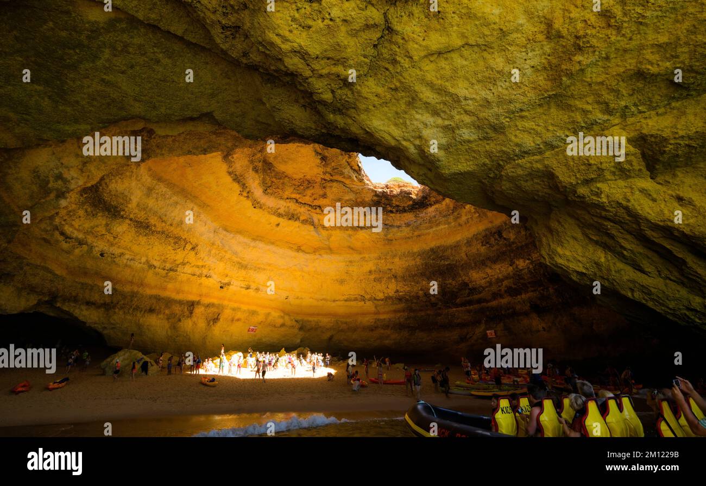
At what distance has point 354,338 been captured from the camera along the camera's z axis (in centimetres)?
2167

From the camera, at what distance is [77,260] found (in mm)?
13844

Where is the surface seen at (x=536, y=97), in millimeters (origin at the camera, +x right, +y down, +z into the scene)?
(3160, -2497, 6320)

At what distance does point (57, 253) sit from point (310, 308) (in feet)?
39.5

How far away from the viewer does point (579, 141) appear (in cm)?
661

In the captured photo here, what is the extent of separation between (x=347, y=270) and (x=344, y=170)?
5781 millimetres

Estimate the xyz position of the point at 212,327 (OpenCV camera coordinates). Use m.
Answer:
(-6.95, 4.18, 18.19)

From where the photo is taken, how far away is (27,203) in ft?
32.0

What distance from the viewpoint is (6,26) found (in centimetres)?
657

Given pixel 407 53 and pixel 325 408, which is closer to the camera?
pixel 407 53

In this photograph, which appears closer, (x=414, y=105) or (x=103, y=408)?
(x=414, y=105)

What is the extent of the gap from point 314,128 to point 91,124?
5154 mm

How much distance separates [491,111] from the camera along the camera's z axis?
6.58 meters

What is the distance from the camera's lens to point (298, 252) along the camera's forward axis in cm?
2088

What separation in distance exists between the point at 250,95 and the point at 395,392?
37.9ft

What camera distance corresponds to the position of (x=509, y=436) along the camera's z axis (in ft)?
15.8

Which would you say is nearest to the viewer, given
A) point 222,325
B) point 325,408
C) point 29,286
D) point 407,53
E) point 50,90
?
point 407,53

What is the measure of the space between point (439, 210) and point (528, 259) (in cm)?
538

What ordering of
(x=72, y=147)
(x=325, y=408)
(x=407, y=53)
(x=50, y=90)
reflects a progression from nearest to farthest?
(x=407, y=53) → (x=50, y=90) → (x=72, y=147) → (x=325, y=408)

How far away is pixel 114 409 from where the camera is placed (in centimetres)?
1016

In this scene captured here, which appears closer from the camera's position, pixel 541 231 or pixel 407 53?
pixel 407 53

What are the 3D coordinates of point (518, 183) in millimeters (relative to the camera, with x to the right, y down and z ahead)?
(3383, -1213, 7496)

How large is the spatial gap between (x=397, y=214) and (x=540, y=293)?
329 inches
